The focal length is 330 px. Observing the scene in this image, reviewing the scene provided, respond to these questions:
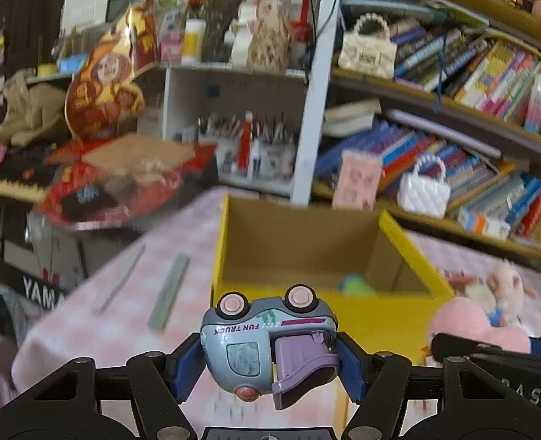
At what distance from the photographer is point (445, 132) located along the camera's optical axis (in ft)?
2.27

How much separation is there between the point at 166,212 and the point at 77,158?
37.3 centimetres

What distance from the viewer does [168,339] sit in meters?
0.34

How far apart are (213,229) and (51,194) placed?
15.57 inches

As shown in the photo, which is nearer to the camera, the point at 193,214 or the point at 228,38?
the point at 193,214

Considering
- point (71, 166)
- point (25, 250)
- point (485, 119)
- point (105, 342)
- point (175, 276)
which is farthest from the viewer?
point (25, 250)

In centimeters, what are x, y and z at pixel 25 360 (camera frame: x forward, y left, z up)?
(30.5, 31.8, -16.8)

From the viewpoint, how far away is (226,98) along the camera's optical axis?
3.407ft

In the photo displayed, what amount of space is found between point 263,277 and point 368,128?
495mm

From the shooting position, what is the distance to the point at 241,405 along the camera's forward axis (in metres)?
0.28

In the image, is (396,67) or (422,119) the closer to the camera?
(396,67)

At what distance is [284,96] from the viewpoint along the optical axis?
3.248 feet

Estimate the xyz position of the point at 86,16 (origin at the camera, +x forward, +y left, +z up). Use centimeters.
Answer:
(102.4, 76.1, 88.3)

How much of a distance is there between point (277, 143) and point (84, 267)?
35.05 inches

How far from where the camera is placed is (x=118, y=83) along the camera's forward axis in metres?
0.76

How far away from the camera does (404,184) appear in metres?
0.73

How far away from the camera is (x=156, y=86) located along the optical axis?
865 millimetres

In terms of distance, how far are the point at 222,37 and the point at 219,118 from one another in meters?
0.26

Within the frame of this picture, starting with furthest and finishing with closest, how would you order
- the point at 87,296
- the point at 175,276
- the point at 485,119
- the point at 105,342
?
the point at 485,119 > the point at 175,276 > the point at 87,296 > the point at 105,342

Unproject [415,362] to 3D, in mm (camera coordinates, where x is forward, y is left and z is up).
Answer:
(322, -166, -158)

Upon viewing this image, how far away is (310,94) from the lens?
0.69 metres

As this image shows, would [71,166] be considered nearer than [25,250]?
Yes

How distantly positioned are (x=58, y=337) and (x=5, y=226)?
102.5 centimetres
